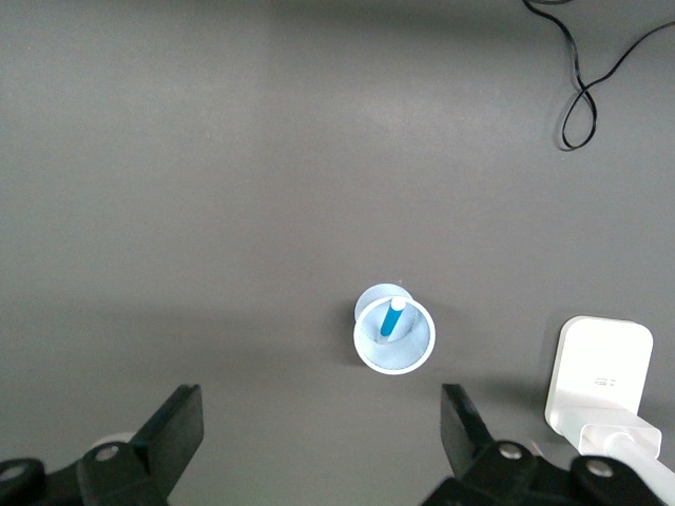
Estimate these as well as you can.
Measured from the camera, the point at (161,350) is 557 mm away.
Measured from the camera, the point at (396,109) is 512 mm away.
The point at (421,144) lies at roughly 518 mm from the camera.
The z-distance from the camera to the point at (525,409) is 568 mm.
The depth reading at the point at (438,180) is 524 mm.
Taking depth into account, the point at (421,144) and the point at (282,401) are 393 mm apart.
